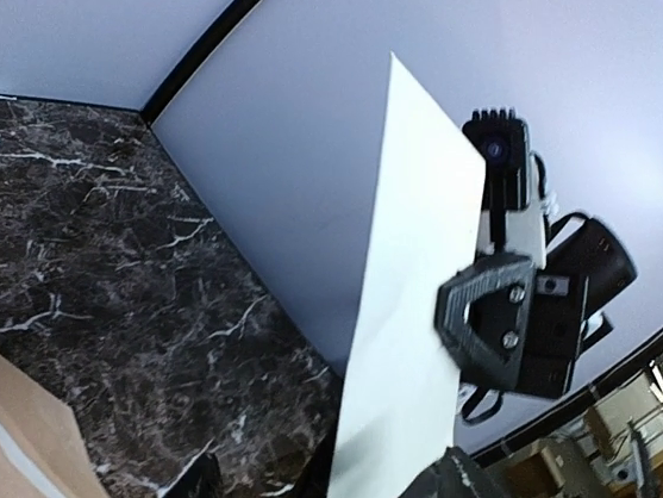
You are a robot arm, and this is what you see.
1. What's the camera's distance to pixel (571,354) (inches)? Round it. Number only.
7
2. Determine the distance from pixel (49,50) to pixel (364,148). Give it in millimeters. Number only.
569
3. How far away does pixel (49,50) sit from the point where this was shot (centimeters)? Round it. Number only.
49
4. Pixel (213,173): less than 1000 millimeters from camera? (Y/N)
Y
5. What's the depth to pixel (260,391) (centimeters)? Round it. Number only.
54
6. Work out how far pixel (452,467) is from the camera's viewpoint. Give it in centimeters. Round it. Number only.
9
